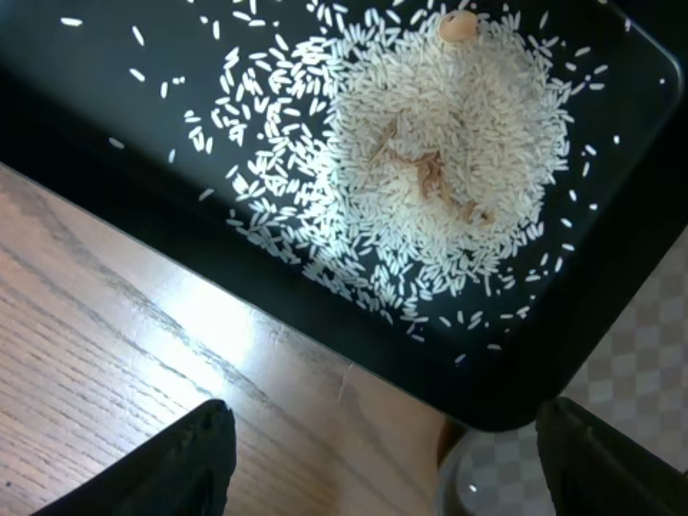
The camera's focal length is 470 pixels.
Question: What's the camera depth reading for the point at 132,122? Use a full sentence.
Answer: The point at 132,122 is at a depth of 192 millimetres.

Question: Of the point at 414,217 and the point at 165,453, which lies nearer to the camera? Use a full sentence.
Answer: Of the point at 414,217 and the point at 165,453, the shallower in depth is the point at 165,453.

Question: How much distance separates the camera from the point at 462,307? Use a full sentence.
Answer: The z-distance from the camera to the point at 462,307 is 212 millimetres.

